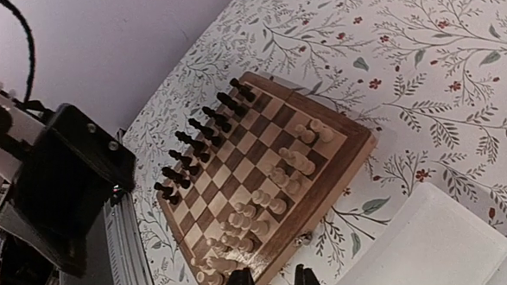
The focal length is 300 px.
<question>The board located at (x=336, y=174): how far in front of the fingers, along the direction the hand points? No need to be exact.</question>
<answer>20 centimetres</answer>
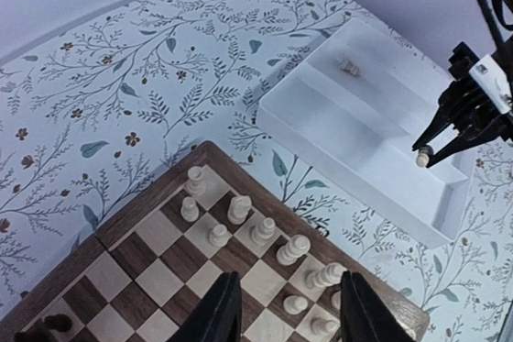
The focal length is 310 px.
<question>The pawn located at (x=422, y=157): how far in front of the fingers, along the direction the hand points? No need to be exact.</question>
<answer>17 centimetres</answer>
